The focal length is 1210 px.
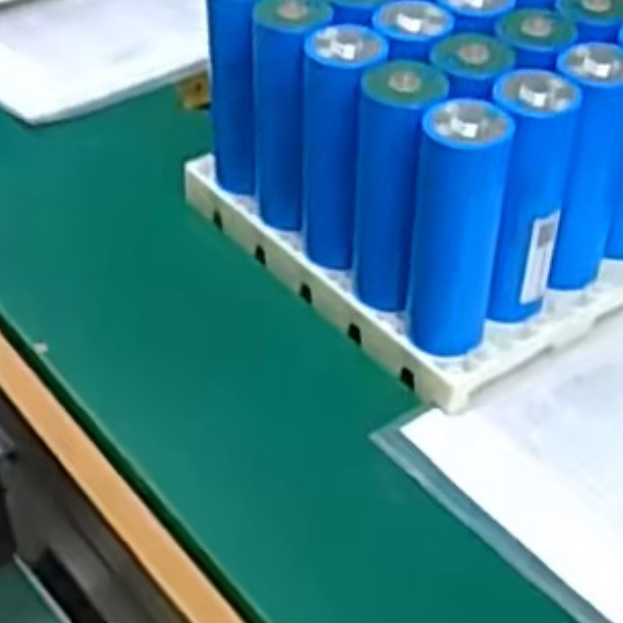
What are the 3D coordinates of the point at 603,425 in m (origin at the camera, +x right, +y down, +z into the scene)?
(0.147, 0.057, 0.606)

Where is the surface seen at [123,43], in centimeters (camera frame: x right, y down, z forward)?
(-13.4, -19.0, 87.9)

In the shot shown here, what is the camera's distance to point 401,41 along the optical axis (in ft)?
1.961

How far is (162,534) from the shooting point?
56.0 centimetres

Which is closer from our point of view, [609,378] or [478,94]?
[478,94]

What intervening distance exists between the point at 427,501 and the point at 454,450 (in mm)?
32

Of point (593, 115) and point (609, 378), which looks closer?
point (593, 115)

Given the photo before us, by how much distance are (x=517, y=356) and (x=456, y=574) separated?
0.129m

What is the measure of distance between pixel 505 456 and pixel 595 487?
4.5 cm

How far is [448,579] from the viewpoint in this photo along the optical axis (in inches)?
21.49

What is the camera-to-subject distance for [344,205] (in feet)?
2.021

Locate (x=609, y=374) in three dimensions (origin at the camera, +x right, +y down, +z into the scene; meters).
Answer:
(0.156, 0.033, 0.635)

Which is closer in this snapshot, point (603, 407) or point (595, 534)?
point (595, 534)

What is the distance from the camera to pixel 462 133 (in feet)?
1.759

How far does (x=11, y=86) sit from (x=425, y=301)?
0.378 metres

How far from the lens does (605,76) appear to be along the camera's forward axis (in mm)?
579

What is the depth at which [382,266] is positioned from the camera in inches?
24.09

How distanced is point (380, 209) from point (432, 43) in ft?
0.275

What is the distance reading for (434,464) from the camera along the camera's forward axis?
58.4cm

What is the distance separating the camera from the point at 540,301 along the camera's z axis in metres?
0.629

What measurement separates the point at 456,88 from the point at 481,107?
0.065 feet
